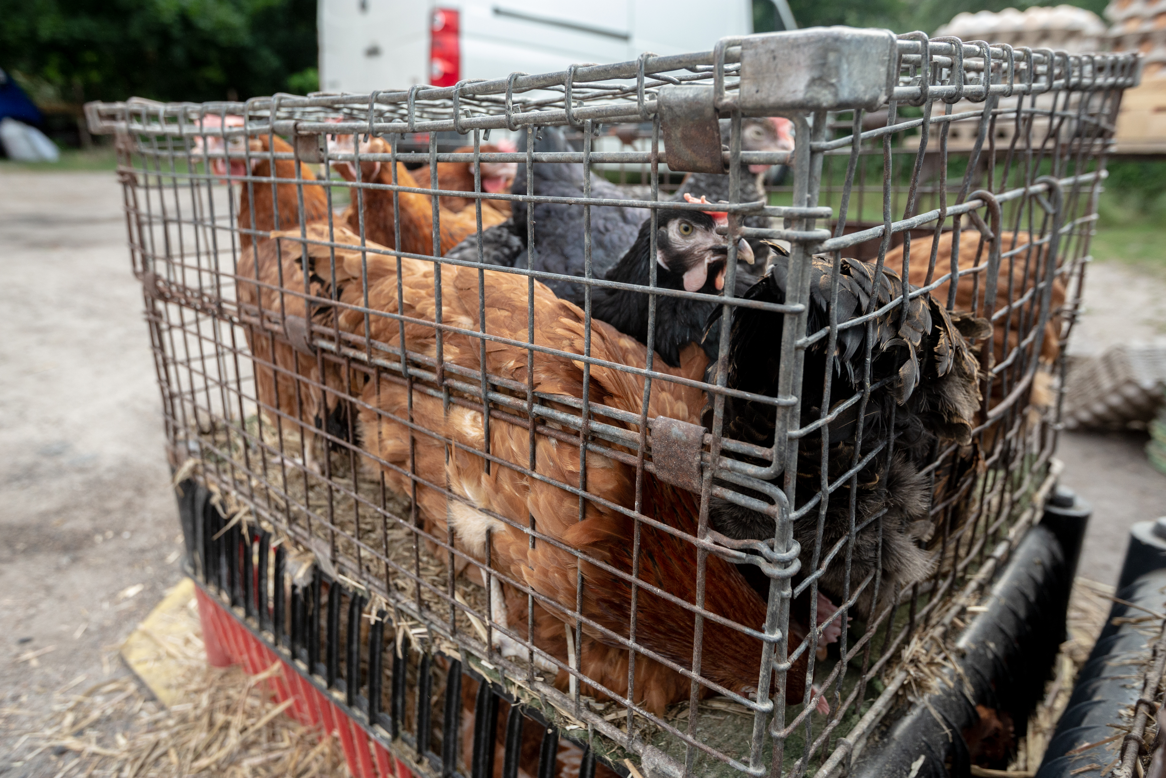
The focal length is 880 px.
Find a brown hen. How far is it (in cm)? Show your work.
Position in the image: (554, 462)
Endpoints: (372, 256), (739, 693)
Span in the image = sqrt((739 - 372)^2 + (693 - 256)^2) = 571 px
Real span: about 33.0 cm
Depth = focal length * real span / span in the image = 880 * 33.0 / 571 = 50.9 cm
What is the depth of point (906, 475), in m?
0.50
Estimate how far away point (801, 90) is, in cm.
31.9
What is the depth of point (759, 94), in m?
0.33
